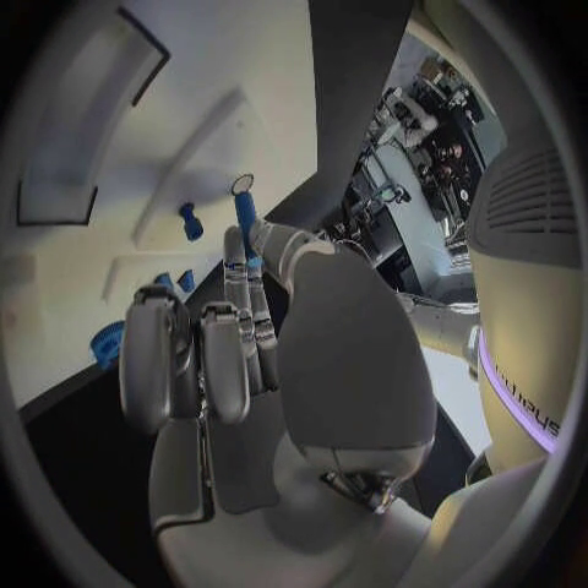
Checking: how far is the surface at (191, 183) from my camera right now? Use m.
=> Roughly 0.090 m.
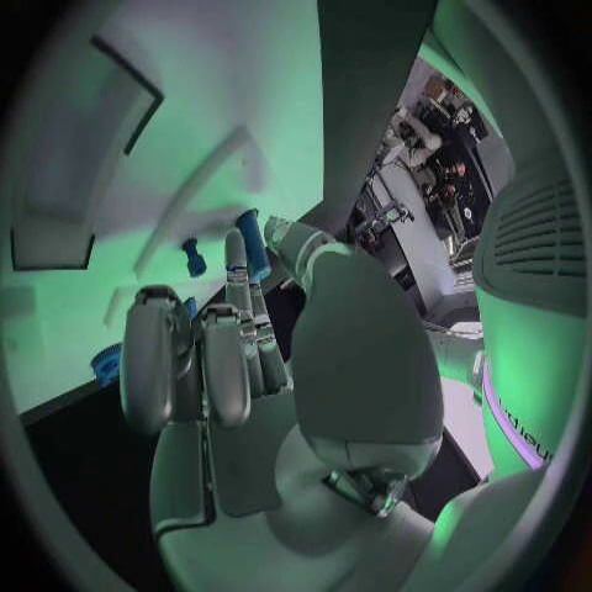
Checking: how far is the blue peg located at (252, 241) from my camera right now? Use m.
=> Roughly 0.123 m.
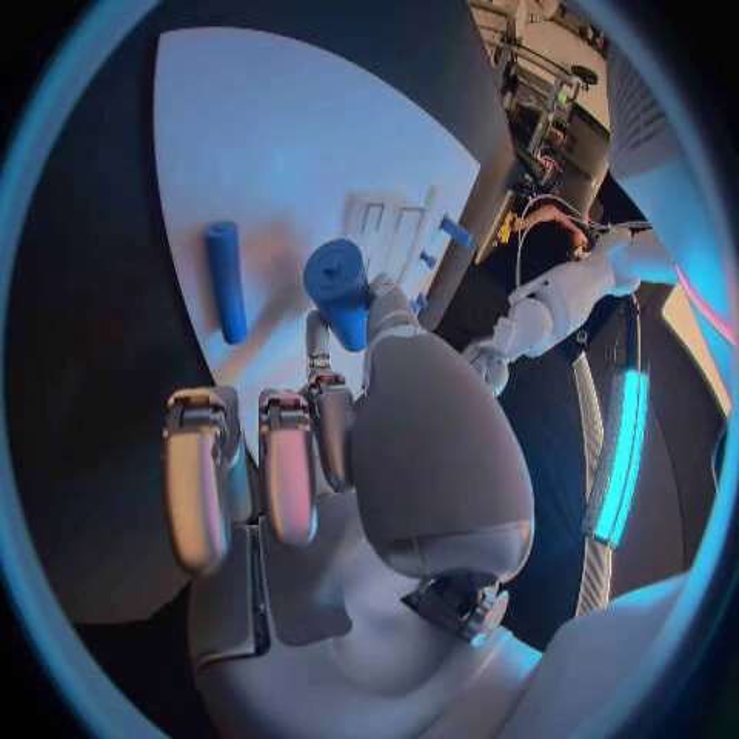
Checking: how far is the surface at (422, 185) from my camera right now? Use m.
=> Roughly 0.170 m.
